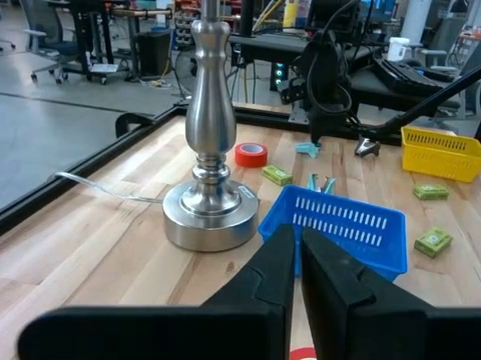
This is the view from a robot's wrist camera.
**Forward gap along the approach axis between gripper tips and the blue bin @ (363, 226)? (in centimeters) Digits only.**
27.7

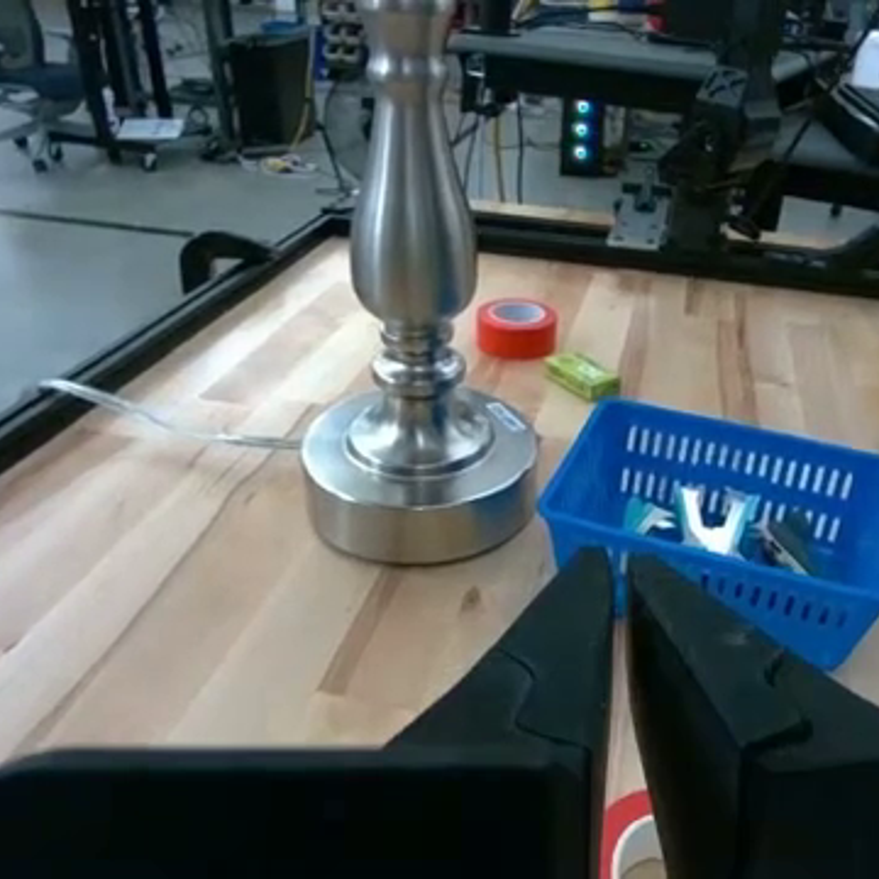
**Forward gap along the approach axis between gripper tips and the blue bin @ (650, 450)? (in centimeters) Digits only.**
30.6

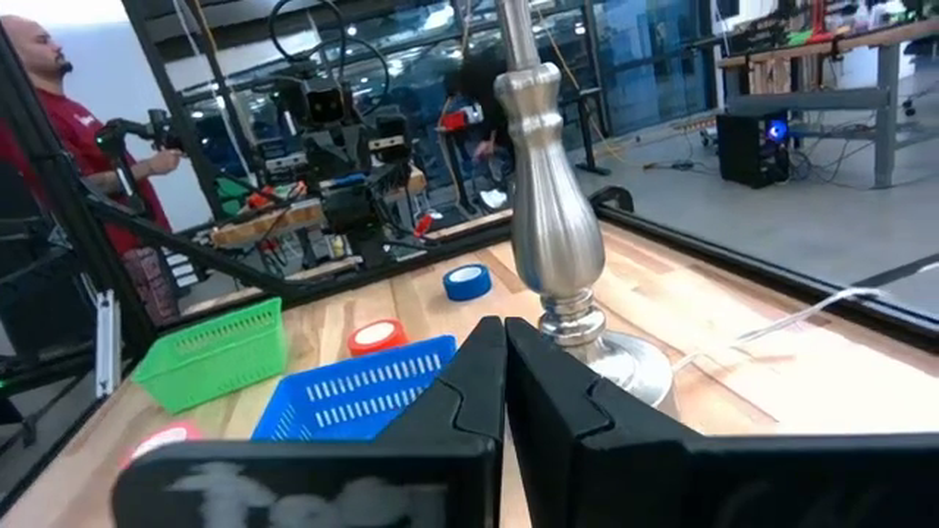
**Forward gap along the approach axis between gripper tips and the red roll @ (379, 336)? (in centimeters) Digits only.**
36.7

